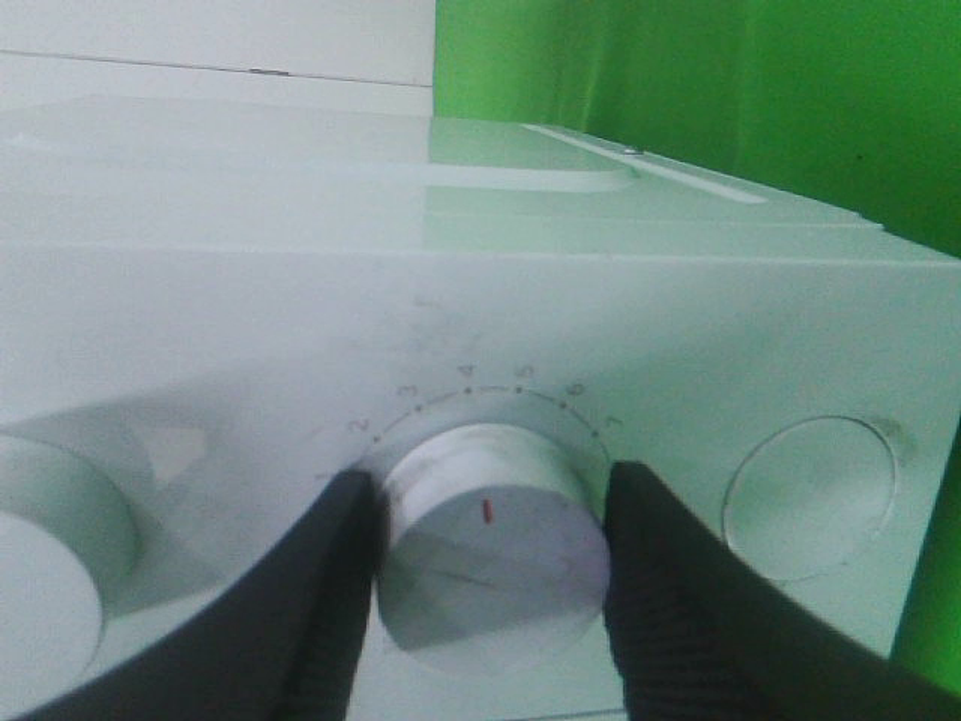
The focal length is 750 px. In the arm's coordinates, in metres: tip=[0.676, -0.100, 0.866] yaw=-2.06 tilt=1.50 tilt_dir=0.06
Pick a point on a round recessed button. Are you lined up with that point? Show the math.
Round recessed button: at (811, 494)
Where the gripper would land if lowered vertically: (482, 528)
Error right in the picture: about -0.003 m
Error up in the picture: about 0.011 m
Picture right, in the arm's axes = (cos(yaw), sin(yaw)) = (cos(-2.06), sin(-2.06)) = (-0.470, -0.883)
Picture up, in the arm's axes = (-sin(yaw), cos(yaw)) = (0.883, -0.470)
Move = error right * picture right + error up * picture up = -0.003 * (-0.470, -0.883) + 0.011 * (0.883, -0.470) = (0.011, -0.003) m
New position = tip + move = (0.676, -0.100) + (0.011, -0.003) = (0.687, -0.103) m
Distance to move = sqrt(0.011^2 + (-0.003)^2) = 0.011 m
Lined up (within 0.02 m)? 0.011 < 0.02, so yes
